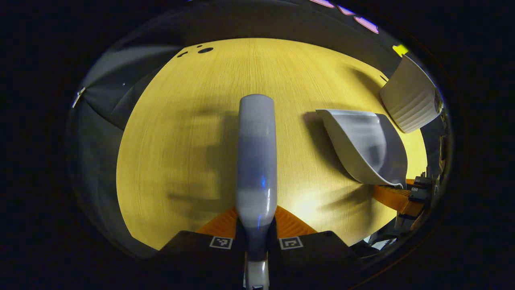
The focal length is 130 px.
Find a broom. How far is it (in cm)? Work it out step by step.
Pixel: (256, 161)
Edge pixels: (236, 192), (277, 192)
Apparent size = 277 - 236 = 41 px
Real size ≈ 3.2 cm
Distance from the camera = focal length * real size / apparent size = 130 * 3.2 / 41 = 10.1 cm
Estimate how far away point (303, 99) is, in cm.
20.2
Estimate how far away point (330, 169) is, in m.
0.164
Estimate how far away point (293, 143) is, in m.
0.176
